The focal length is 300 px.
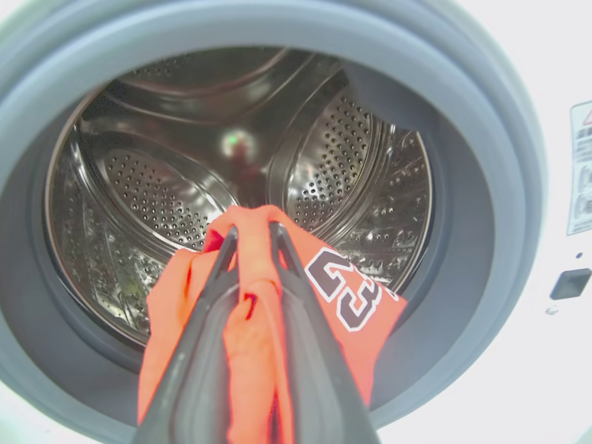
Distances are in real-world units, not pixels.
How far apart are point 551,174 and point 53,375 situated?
0.309m

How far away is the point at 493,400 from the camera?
253 mm

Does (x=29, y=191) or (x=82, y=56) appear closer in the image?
(x=82, y=56)

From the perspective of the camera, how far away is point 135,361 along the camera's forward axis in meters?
0.255

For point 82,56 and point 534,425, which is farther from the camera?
point 534,425

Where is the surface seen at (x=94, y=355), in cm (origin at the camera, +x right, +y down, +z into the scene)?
(-15.7, 10.5, 22.0)

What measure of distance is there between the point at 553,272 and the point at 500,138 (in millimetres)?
106

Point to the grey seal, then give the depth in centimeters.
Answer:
[426, 345], 25.7 centimeters

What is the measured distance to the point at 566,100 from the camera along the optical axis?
140mm

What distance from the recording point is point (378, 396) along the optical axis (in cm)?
26.5

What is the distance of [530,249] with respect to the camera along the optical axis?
0.178 m

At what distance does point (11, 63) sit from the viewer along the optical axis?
0.102 meters

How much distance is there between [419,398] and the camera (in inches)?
9.45

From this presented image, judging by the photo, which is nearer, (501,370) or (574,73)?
(574,73)

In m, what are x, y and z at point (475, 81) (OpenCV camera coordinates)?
(0.073, -0.058, 0.128)

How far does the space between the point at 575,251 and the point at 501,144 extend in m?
0.096

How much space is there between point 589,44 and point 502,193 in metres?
0.071

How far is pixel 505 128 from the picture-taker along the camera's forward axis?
141 mm

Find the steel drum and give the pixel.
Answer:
(148, 185)
